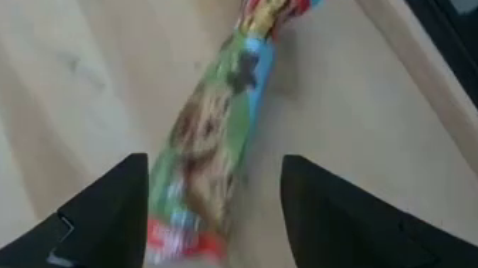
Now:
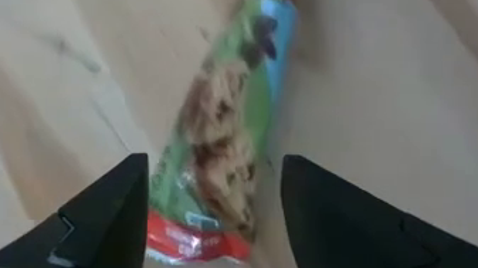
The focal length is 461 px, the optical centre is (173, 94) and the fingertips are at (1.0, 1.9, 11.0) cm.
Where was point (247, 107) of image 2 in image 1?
[229, 127]
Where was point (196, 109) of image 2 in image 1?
[187, 126]
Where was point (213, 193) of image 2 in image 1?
[196, 199]
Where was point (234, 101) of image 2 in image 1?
[219, 121]
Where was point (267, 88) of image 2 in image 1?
[247, 113]
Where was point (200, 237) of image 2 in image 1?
[182, 238]
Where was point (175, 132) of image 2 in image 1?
[167, 145]
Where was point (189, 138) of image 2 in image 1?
[179, 150]
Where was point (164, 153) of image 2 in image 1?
[157, 161]
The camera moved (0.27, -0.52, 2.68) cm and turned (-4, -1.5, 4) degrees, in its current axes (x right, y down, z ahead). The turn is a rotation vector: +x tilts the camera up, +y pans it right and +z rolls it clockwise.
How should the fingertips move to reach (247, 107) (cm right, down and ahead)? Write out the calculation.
Match in image 1: (229, 127)
Lens distortion: small, but the point shifts too little to triangulate reliably
Depth by eye ~ 14.0 cm
Right of the camera = (x - centre x) * depth / focal length = (247 - 173) * 14.0 / 461 = 2.2 cm
Down from the camera = (y - centre y) * depth / focal length = (107 - 94) * 14.0 / 461 = 0.4 cm
From the fingertips = (right, down, depth) - fingertips = (2.2, 0.4, 14.0) - (1.0, 1.9, 11.0) = (1.2, -1.5, 3.0) cm
Between the fingers? no
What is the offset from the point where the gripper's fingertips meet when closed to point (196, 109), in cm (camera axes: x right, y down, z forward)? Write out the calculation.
Match in image 1: (187, 126)
Lens distortion: small
With the camera's turn undone = (187, 126) rotated by (4, 1.5, -4) degrees = (200, 92)
Parallax in y = 92 - 109 = -17 px
Pixels from centre = 92 - 94 = -2 px
Depth = (focal length * move down - pixels from centre * move ahead) / parallax = (461 * (-0.52) - (-2) * 2.68) / (-17) = (-239.72 - (-5.36)) / (-17) = -234.36 / (-17) = 13.8 cm
Right of the camera = (x - centre x) * depth / focal length = (196 - 173) * 13.8 / 461 = 0.7 cm
Down from the camera = (y - centre y) * depth / focal length = (109 - 94) * 13.8 / 461 = 0.4 cm
From the fingertips = (right, down, depth) - fingertips = (0.7, 0.4, 13.8) - (1.0, 1.9, 11.0) = (-0.3, -1.5, 2.8) cm
Between the fingers? no
